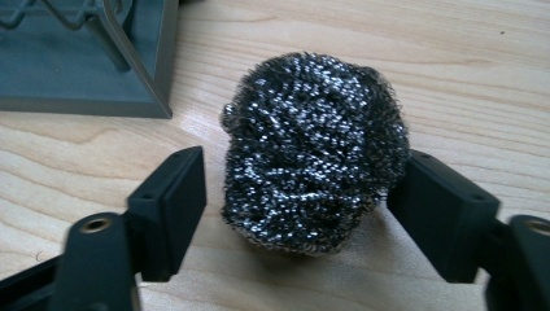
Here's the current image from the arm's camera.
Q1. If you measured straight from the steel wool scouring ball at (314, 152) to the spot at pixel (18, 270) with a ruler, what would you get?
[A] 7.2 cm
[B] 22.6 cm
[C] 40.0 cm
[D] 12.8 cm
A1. D

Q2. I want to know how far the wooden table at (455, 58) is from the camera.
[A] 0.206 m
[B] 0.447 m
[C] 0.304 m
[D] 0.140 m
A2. D

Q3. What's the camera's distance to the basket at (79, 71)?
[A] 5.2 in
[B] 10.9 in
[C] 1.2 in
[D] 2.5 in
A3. A

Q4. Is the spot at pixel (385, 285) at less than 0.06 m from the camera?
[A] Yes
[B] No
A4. B

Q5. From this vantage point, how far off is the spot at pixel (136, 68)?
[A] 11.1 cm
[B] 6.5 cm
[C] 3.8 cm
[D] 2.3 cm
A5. A

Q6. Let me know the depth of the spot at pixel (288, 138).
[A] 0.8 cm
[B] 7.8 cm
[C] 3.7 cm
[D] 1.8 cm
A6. B

